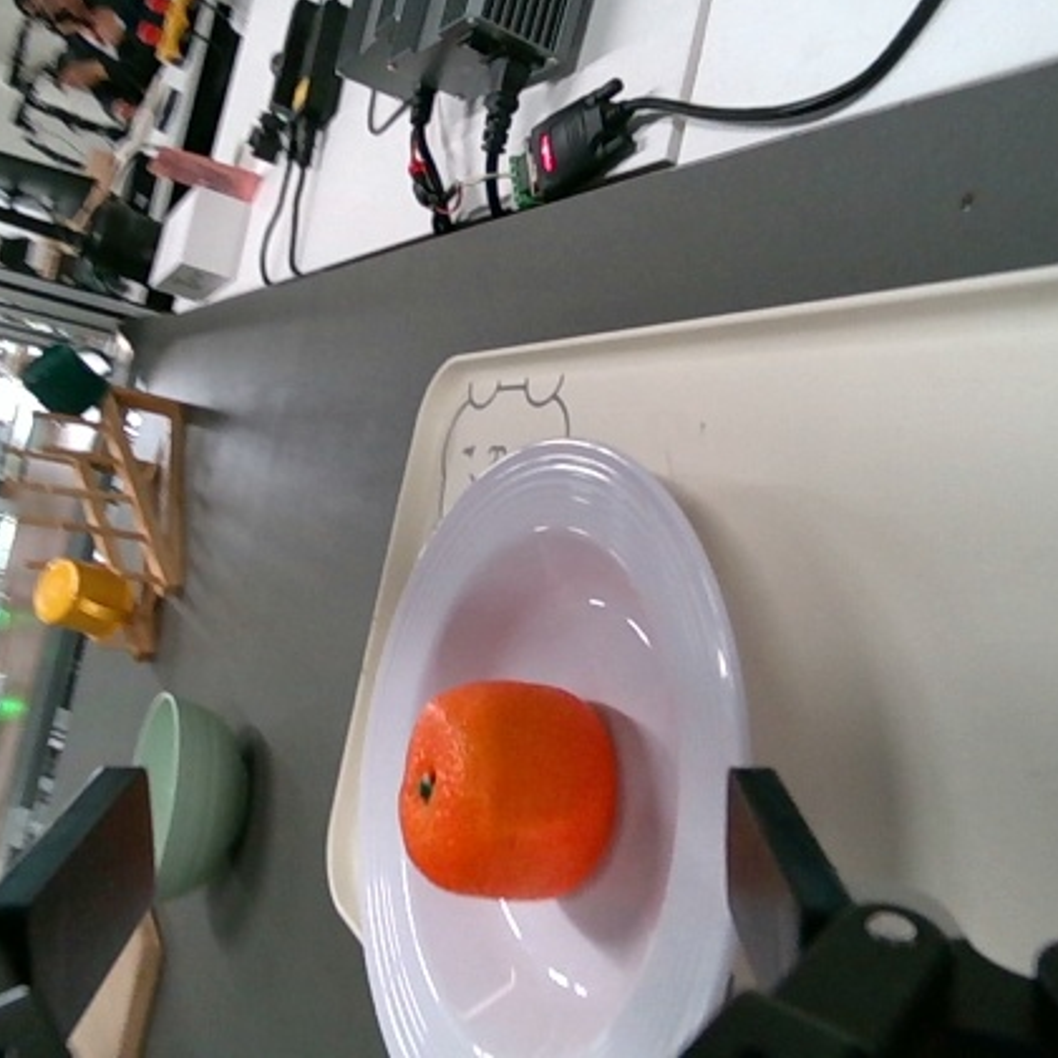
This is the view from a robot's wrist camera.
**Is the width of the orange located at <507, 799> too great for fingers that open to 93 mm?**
no

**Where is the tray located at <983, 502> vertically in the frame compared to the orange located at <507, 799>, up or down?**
up

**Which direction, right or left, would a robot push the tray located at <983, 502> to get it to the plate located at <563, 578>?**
left

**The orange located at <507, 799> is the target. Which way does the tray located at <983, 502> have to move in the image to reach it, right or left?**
left

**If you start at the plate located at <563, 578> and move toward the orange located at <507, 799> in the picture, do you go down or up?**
down

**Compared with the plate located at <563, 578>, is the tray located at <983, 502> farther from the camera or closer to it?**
closer

